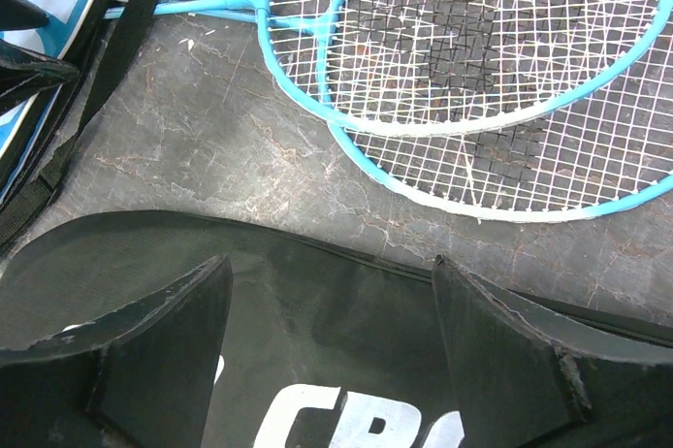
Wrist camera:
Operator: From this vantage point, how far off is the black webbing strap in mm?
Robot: 317 mm
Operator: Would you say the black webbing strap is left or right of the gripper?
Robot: Left
